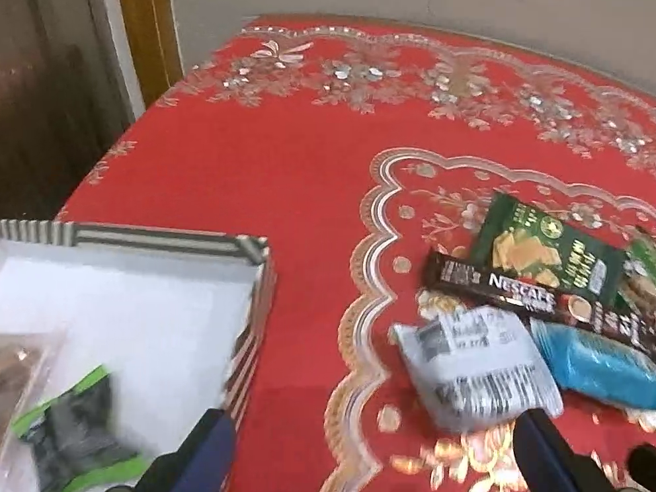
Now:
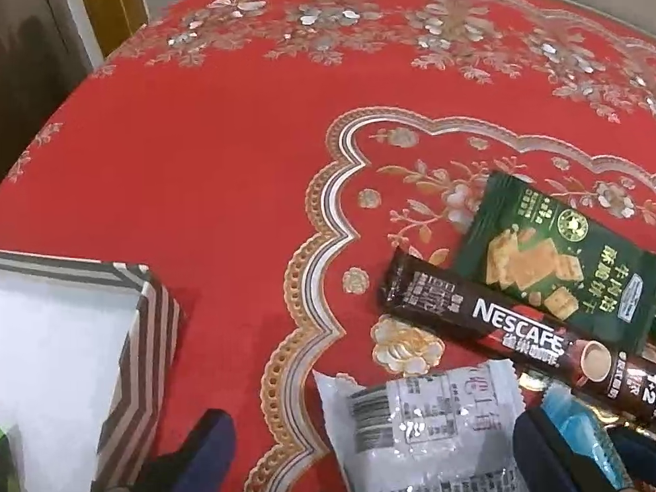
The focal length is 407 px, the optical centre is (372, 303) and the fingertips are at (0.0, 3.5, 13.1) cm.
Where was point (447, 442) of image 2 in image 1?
[481, 352]
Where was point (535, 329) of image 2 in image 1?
[533, 290]
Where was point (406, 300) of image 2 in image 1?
[442, 278]
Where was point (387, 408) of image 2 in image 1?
[442, 330]
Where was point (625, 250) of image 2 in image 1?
[591, 243]
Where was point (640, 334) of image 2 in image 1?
[608, 301]
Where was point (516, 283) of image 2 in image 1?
[513, 266]
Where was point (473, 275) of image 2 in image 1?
[484, 261]
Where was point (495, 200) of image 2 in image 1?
[496, 212]
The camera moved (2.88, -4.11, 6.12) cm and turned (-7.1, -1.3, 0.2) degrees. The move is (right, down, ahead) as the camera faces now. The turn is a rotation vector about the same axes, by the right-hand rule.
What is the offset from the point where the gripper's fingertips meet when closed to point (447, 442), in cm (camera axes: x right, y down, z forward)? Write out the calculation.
Same point in image 1: (481, 352)
Lens distortion: small
Corrected for the turn = (481, 352) rotated by (7.1, 1.3, -0.2) degrees = (490, 301)
Shift in y = 301 − 442 = -141 px
Pixels from centre = 301 − 303 = -2 px
Depth = (focal length × move down − pixels from centre × move ahead) / shift = (407 × (-4.11) − (-2) × 6.12) / (-141) = (-1672.77 − (-12.24)) / (-141) = -1660.53 / (-141) = 11.8 cm
Right of the camera ≈ 2.3 cm
Down from the camera ≈ 4.3 cm
Offset = (right, down, depth) − fingertips = (2.3, 4.3, 11.8) − (0.0, 3.5, 13.1) = (2.3, 0.8, -1.3) cm
Between the fingers? maybe
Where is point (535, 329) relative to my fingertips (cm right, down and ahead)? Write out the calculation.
Same point in image 1: (533, 290)
Lens distortion: small
Corrected for the turn = (533, 290) rotated by (7.1, 1.3, -0.2) degrees = (546, 238)
Shift in y = 238 − 329 = -91 px
Pixels from centre = 238 − 303 = -65 px
Depth = (focal length × move down − pixels from centre × move ahead) / shift = (407 × (-4.11) − (-65) × 6.12) / (-91) = (-1672.77 − (-397.8)) / (-91) = -1274.97 / (-91) = 14.0 cm
Right of the camera ≈ 6.0 cm
Down from the camera ≈ 1.0 cm
Offset = (right, down, depth) − fingertips = (6.0, 1.0, 14.0) − (0.0, 3.5, 13.1) = (6.0, -2.5, 0.9) cm
Between the fingers? no
